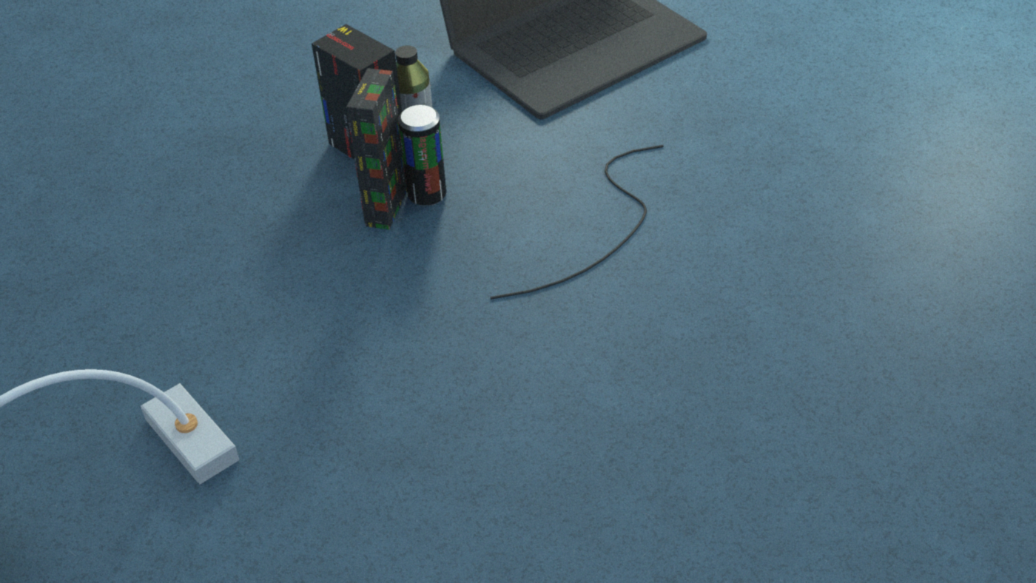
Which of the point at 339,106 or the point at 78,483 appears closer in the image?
the point at 78,483

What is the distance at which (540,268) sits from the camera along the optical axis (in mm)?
1617

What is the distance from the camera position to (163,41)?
6.608ft

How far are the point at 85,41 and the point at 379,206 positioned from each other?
690 millimetres

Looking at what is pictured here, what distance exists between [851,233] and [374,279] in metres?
0.62

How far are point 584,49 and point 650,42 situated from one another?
103 millimetres

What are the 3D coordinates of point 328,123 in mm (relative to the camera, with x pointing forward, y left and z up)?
(1779, 265, 235)

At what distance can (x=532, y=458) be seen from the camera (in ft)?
4.60

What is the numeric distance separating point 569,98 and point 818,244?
439 mm

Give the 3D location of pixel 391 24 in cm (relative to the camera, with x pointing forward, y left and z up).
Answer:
(202.7, 20.1, 42.6)

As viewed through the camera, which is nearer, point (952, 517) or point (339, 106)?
point (952, 517)

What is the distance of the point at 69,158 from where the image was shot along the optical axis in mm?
1809

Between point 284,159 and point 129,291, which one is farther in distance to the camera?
point 284,159

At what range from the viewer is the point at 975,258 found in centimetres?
160.3

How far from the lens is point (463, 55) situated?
6.355ft

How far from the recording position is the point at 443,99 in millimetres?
1879

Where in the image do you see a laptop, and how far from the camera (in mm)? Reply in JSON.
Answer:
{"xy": [563, 45], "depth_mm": 1945}

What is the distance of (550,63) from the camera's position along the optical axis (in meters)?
1.91
